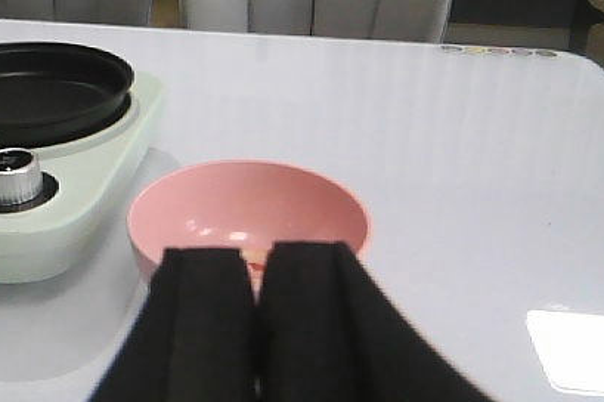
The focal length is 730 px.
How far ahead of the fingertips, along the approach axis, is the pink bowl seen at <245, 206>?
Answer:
29.3 centimetres
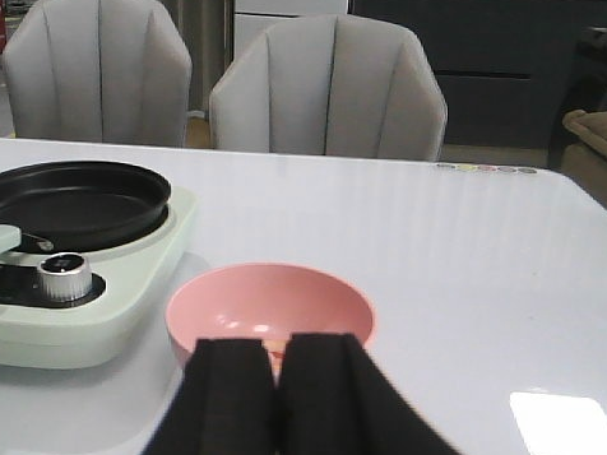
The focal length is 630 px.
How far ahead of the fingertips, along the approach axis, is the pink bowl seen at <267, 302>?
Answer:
29.2 centimetres
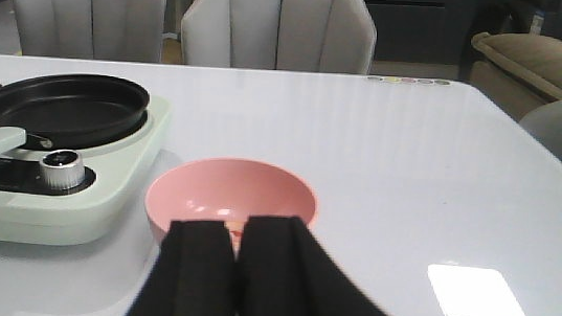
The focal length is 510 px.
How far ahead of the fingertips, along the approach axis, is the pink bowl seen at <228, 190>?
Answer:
29.2 centimetres
